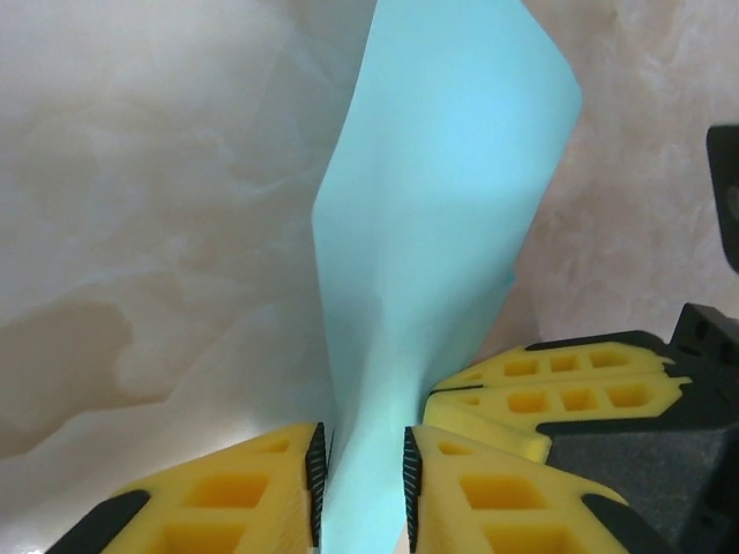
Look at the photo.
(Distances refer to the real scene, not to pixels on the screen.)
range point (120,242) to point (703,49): 0.265 m
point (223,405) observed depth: 0.109 m
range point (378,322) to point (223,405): 0.046 m
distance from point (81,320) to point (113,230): 0.020 m
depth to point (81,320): 0.093 m
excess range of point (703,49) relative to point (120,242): 0.118 m
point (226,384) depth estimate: 0.110 m
